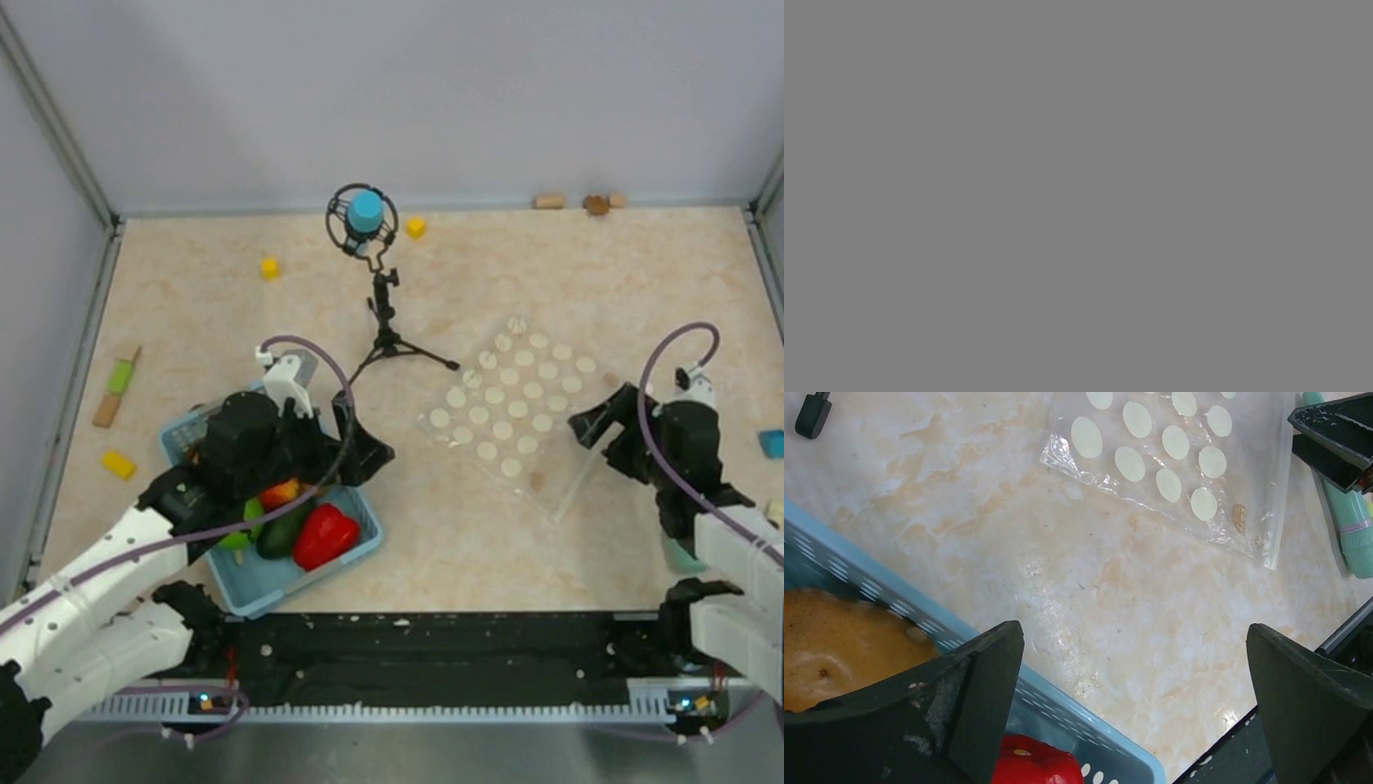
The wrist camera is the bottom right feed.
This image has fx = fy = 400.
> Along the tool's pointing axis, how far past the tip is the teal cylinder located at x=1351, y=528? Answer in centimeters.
It's 27.2 centimeters.
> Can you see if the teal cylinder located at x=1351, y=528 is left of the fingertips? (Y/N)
N.
